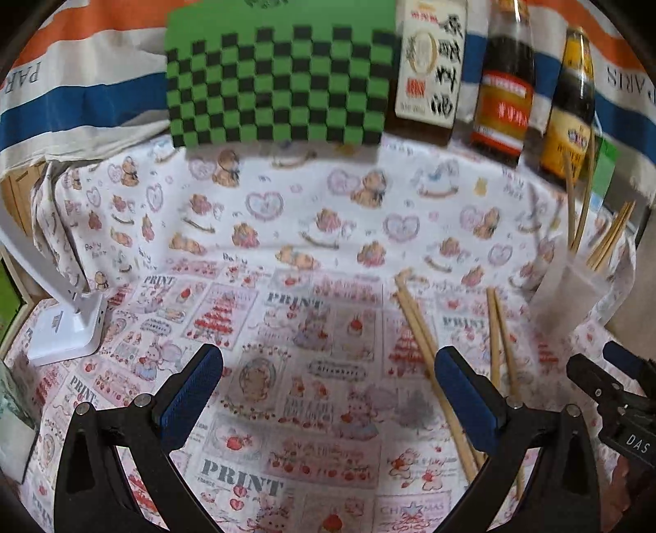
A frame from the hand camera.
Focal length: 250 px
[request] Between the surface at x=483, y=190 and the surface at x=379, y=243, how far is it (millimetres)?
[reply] The 3D distance between the surface at x=379, y=243 and the surface at x=483, y=190 comes to 118 mm.
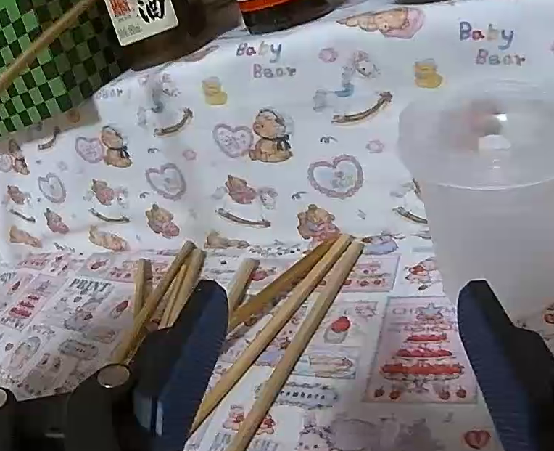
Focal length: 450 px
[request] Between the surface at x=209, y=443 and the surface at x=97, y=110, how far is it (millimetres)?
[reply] The 3D distance between the surface at x=97, y=110 and the surface at x=209, y=443 comes to 241 mm.
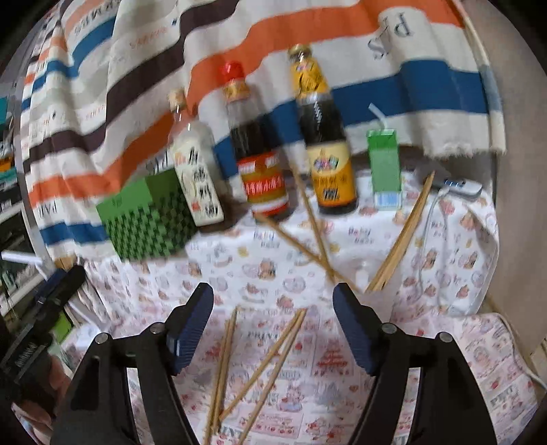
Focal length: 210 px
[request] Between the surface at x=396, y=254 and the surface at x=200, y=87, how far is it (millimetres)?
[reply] The 3D distance between the surface at x=200, y=87 and the surface at x=396, y=254 comes to 371 mm.
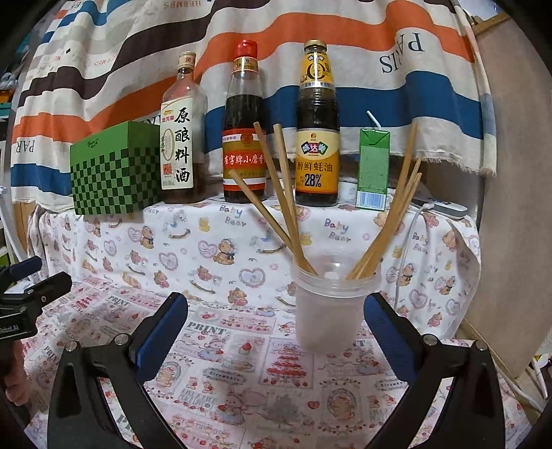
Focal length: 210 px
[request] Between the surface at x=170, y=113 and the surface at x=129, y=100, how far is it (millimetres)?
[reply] The 3D distance between the surface at x=129, y=100 and the surface at x=170, y=113 comes to 152 mm.
